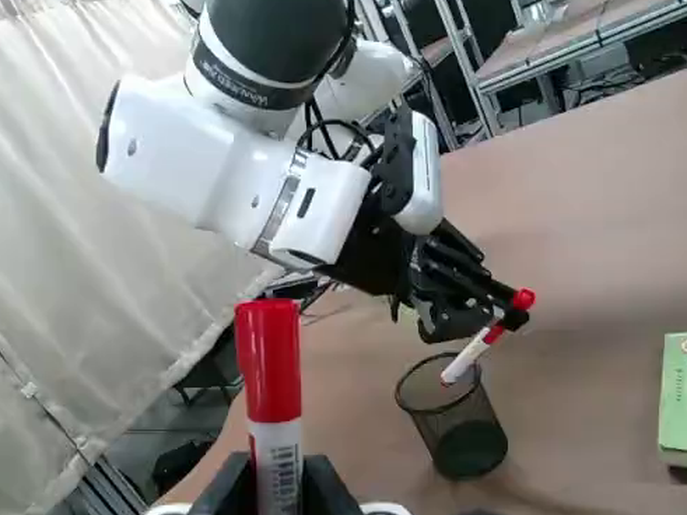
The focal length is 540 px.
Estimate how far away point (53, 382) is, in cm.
130.3
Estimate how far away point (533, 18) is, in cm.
263.9
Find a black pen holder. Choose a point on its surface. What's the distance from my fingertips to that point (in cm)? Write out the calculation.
Where the fingertips would meet: pixel (284, 473), depth ≈ 15.6 cm
Black pen holder: pixel (454, 416), depth ≈ 52.0 cm
Forward = object depth − fingertip depth = 52.0 − 15.6 = 36.4 cm
Right of the fingertips ≈ 14.3 cm
Down from the fingertips ≈ 7.3 cm
Total distance = √(forward² + right² + down²) = √(36.4² + 14.3² + 7.3²) = 39.8 cm
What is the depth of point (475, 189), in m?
1.27
